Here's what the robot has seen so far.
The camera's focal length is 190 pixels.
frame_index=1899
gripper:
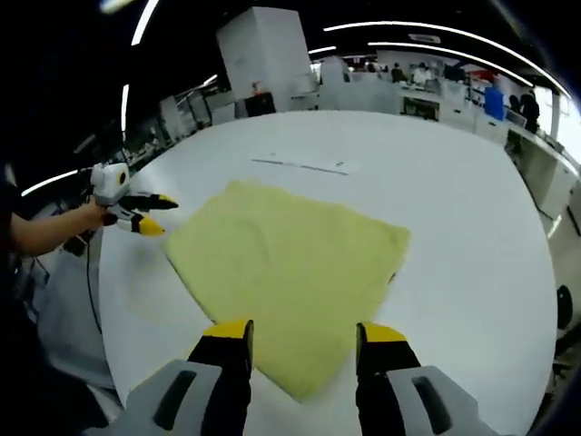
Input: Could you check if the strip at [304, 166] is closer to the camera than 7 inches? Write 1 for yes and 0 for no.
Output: 0
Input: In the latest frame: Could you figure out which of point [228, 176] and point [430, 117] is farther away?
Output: Looks like point [430, 117].
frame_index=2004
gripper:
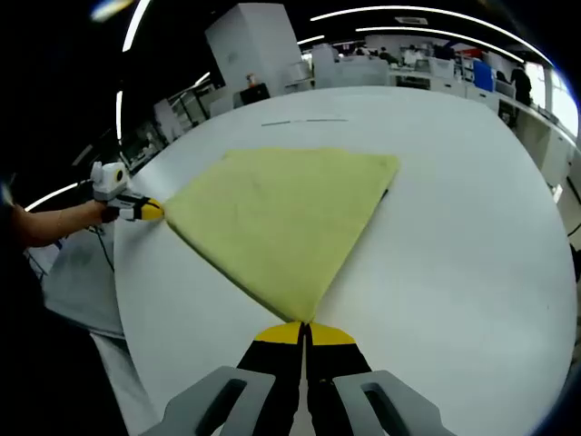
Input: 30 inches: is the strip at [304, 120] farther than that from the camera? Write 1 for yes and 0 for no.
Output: 0
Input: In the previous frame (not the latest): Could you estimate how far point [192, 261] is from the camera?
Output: The depth is 10.2 inches.
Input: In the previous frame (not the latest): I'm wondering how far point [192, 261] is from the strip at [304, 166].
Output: Close to 11.4 inches.
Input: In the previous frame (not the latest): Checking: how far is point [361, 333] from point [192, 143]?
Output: About 60.4 inches apart.
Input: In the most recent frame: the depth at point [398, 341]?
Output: It's roughly 3.8 inches from the lens.
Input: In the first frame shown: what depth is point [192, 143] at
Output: Estimated at 45.3 inches.
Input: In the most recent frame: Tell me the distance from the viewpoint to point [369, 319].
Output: Close to 4.4 inches.
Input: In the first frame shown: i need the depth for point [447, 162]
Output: Depth: 12.9 inches.
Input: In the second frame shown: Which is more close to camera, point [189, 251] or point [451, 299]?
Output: Point [451, 299] is nearer.
